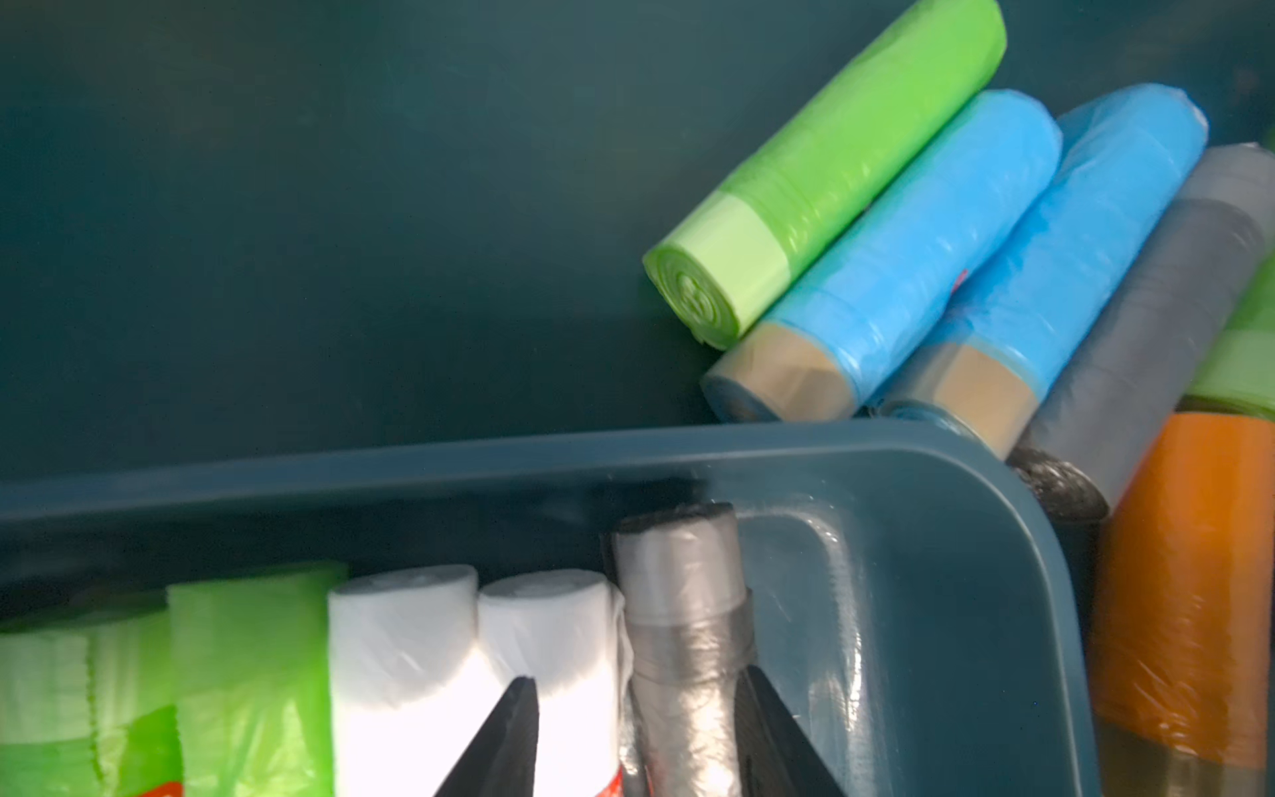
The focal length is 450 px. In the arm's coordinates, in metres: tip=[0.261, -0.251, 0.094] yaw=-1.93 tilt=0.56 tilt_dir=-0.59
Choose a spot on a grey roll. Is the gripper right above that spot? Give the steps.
Grey roll: at (679, 566)
Spot straight below the gripper: (610, 603)
Error right in the image ≈ 0.020 m
Error up in the image ≈ 0.012 m
Image right, in the arm's axes = (cos(yaw), sin(yaw)) = (cos(-1.93), sin(-1.93)) = (-0.352, -0.936)
Image up, in the arm's axes = (-sin(yaw), cos(yaw)) = (0.936, -0.352)
Move = error right * image right + error up * image up = 0.020 * (-0.352, -0.936) + 0.012 * (0.936, -0.352) = (0.004, -0.023) m
New position = tip + move = (0.261, -0.251) + (0.004, -0.023) = (0.265, -0.274) m
Distance to move = sqrt(0.004^2 + (-0.023)^2) = 0.023 m
Lined up (within 0.02 m)? 0.023 >= 0.02, so no
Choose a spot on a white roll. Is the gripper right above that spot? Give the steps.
White roll: at (418, 687)
Spot straight below the gripper: (610, 603)
Error right in the image ≈ -0.056 m
Error up in the image ≈ -0.019 m
Image right, in the arm's axes = (cos(yaw), sin(yaw)) = (cos(-1.93), sin(-1.93)) = (-0.352, -0.936)
Image up, in the arm's axes = (-sin(yaw), cos(yaw)) = (0.936, -0.352)
Move = error right * image right + error up * image up = -0.056 * (-0.352, -0.936) + (-0.019) * (0.936, -0.352) = (0.002, 0.059) m
New position = tip + move = (0.261, -0.251) + (0.002, 0.059) = (0.263, -0.192) m
Distance to move = sqrt(0.002^2 + 0.059^2) = 0.059 m
Lined up (within 0.02 m)? 0.059 >= 0.02, so no
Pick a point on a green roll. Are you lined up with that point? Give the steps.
Green roll: at (785, 203)
Spot straight below the gripper: (610, 603)
Error right in the image ≈ 0.061 m
Error up in the image ≈ 0.124 m
Image right, in the arm's axes = (cos(yaw), sin(yaw)) = (cos(-1.93), sin(-1.93)) = (-0.352, -0.936)
Image up, in the arm's axes = (-sin(yaw), cos(yaw)) = (0.936, -0.352)
Move = error right * image right + error up * image up = 0.061 * (-0.352, -0.936) + 0.124 * (0.936, -0.352) = (0.095, -0.101) m
New position = tip + move = (0.261, -0.251) + (0.095, -0.101) = (0.356, -0.352) m
Distance to move = sqrt(0.095^2 + (-0.101)^2) = 0.139 m
Lined up (within 0.02 m)? 0.139 >= 0.02, so no
